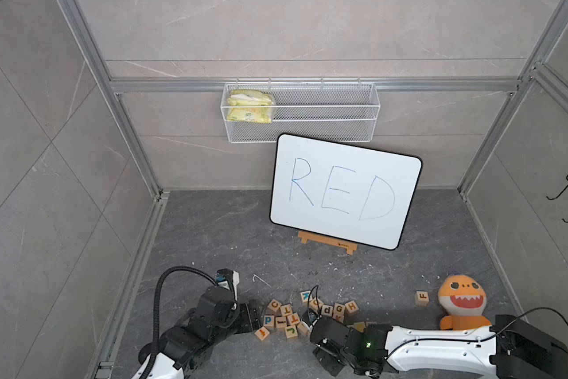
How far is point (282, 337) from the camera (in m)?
0.87
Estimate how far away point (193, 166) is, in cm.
118.8
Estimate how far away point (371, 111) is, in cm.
91.5
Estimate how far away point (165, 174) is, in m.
1.22
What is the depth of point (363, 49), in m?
0.87
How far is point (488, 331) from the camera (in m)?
0.47
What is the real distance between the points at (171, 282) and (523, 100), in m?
1.19
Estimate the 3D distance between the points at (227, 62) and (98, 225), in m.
0.59
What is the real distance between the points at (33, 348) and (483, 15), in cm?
131.1
